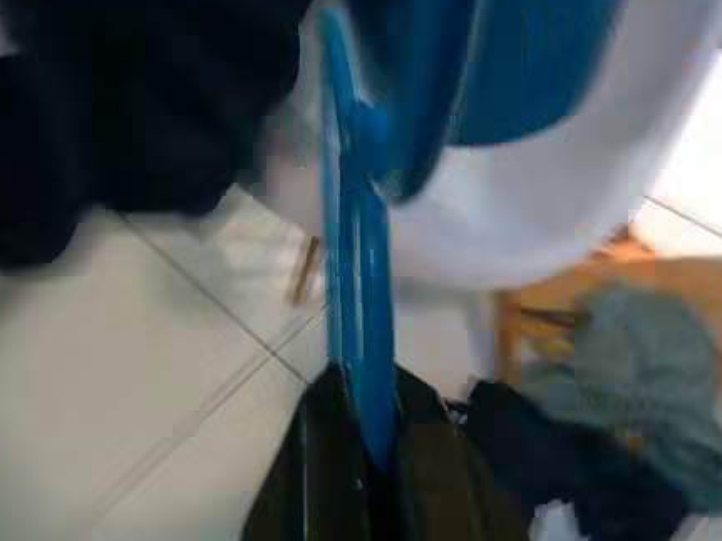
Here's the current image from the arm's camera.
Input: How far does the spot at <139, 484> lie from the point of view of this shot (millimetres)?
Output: about 839 millimetres
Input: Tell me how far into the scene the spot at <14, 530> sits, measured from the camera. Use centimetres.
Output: about 81.5 centimetres
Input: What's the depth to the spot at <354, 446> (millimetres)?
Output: about 80 millimetres
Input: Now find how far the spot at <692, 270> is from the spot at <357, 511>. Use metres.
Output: about 0.910 metres
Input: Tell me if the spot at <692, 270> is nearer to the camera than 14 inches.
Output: no
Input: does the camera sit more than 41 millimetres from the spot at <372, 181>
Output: yes
